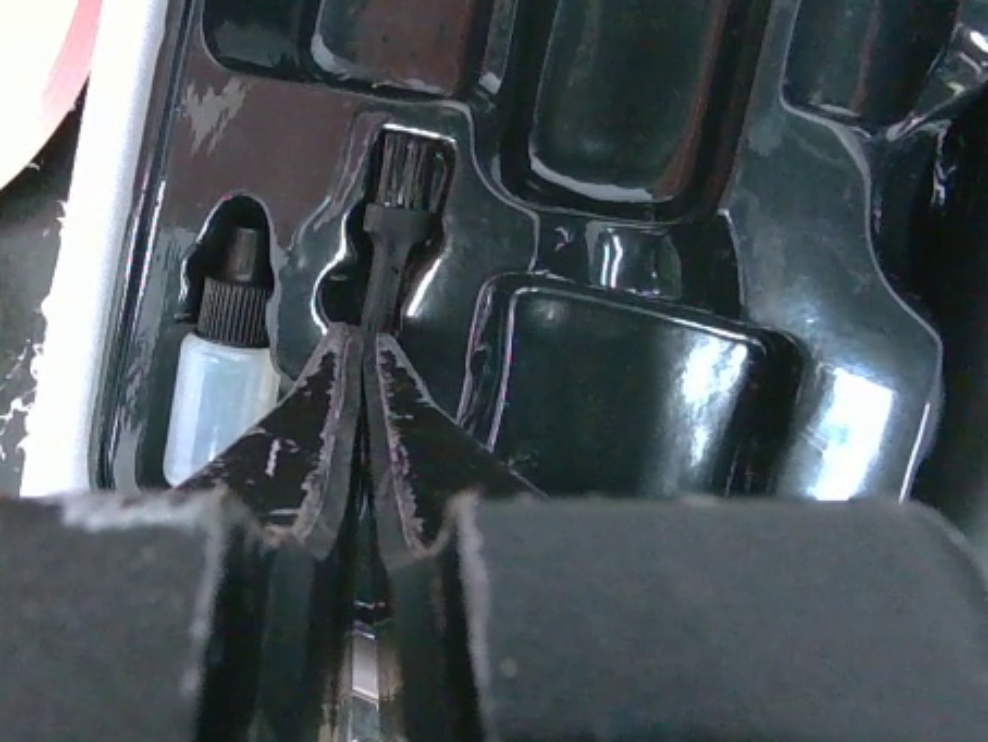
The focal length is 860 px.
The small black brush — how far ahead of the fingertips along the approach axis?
1.0 in

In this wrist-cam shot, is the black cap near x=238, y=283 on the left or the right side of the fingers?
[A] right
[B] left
[B] left

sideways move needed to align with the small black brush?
0.3 in right

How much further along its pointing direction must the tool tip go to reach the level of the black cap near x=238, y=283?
0.7 in

